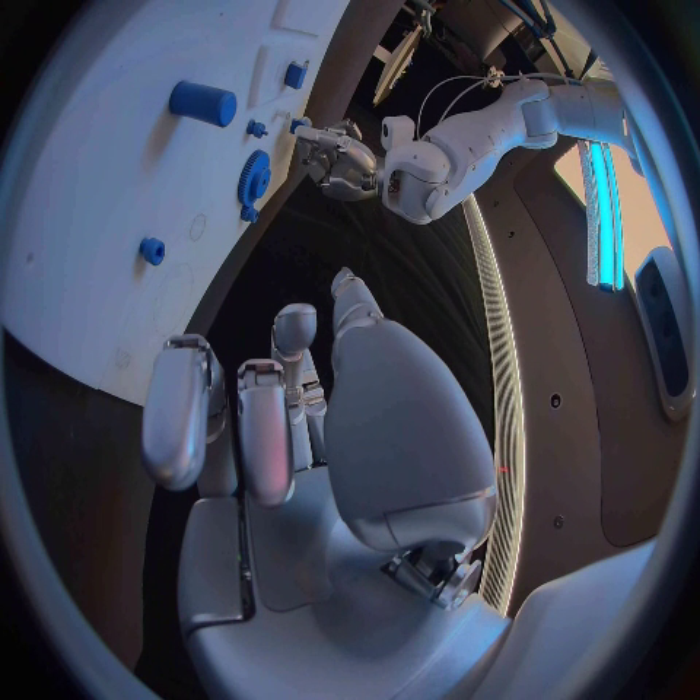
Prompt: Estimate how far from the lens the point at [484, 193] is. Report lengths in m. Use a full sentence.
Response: The range from the camera to the point at [484, 193] is 1.947 m.

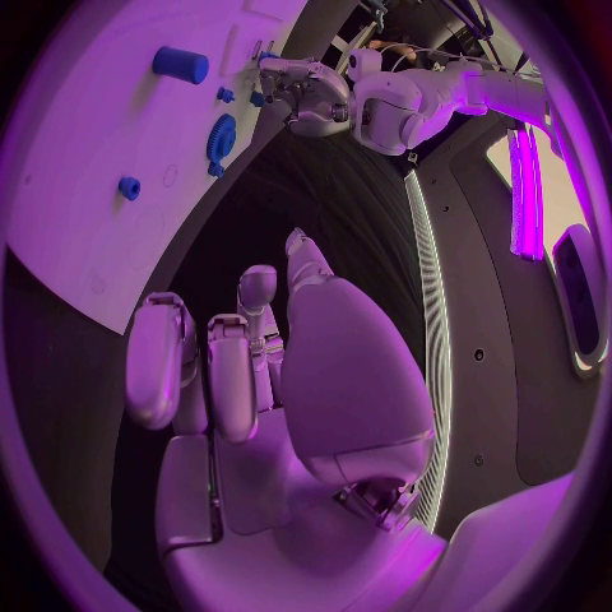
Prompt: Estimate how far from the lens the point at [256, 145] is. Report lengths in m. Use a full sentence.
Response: The range from the camera to the point at [256, 145] is 0.396 m.

